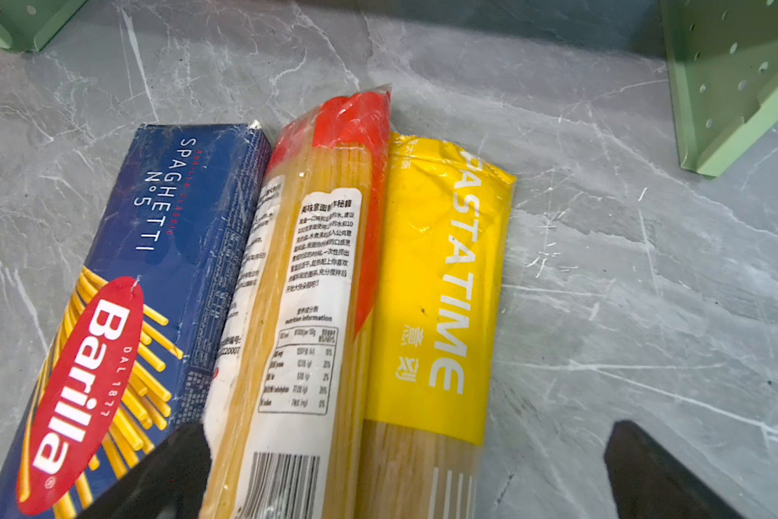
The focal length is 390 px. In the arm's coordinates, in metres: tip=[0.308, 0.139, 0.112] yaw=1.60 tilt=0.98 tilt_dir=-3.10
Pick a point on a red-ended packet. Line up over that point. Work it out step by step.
Red-ended packet: pixel (284, 406)
Spot straight below the gripper: (412, 445)
Error right in the image ~ -0.047 m
Error up in the image ~ 0.012 m
Image right, in the arm's axes = (cos(yaw), sin(yaw)) = (cos(1.60), sin(1.60)) = (-0.029, 1.000)
Image up, in the arm's axes = (-sin(yaw), cos(yaw)) = (-1.000, -0.029)
Move = error right * image right + error up * image up = -0.047 * (-0.029, 1.000) + 0.012 * (-1.000, -0.029) = (-0.011, -0.047) m
New position = tip + move = (0.308, 0.139) + (-0.011, -0.047) = (0.297, 0.092) m
Length of the move = sqrt((-0.011)**2 + (-0.047)**2) = 0.048 m
Already lined up (within 0.02 m)? 0.048 >= 0.02, so no
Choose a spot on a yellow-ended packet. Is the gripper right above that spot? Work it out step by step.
Yellow-ended packet: pixel (447, 192)
Spot straight below the gripper: (412, 445)
Error right in the image ~ 0.020 m
Error up in the image ~ 0.113 m
Image right, in the arm's axes = (cos(yaw), sin(yaw)) = (cos(1.60), sin(1.60)) = (-0.029, 1.000)
Image up, in the arm's axes = (-sin(yaw), cos(yaw)) = (-1.000, -0.029)
Move = error right * image right + error up * image up = 0.020 * (-0.029, 1.000) + 0.113 * (-1.000, -0.029) = (-0.114, 0.017) m
New position = tip + move = (0.308, 0.139) + (-0.114, 0.017) = (0.194, 0.156) m
Length of the move = sqrt((-0.114)**2 + 0.017**2) = 0.115 m
Lined up (within 0.02 m)? 0.115 >= 0.02, so no
